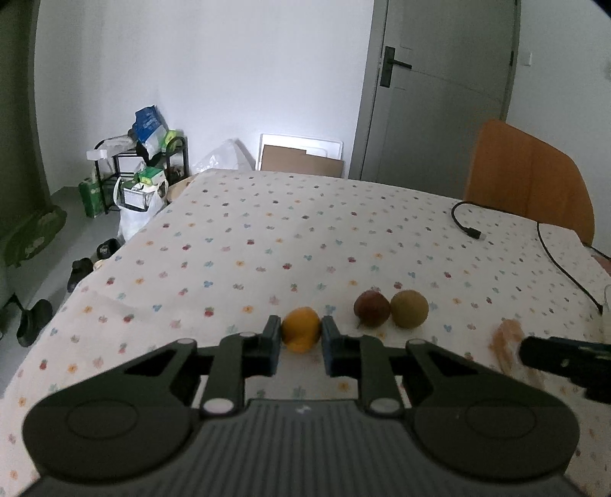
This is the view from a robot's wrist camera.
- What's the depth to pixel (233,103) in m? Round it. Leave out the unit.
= 1.4
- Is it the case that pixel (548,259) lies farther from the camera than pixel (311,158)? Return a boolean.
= false
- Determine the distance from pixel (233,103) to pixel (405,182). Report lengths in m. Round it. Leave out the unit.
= 1.1
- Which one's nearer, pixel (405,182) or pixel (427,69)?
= pixel (427,69)
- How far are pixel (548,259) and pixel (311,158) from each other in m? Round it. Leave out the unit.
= 1.4
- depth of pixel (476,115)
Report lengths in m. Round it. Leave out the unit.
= 1.3
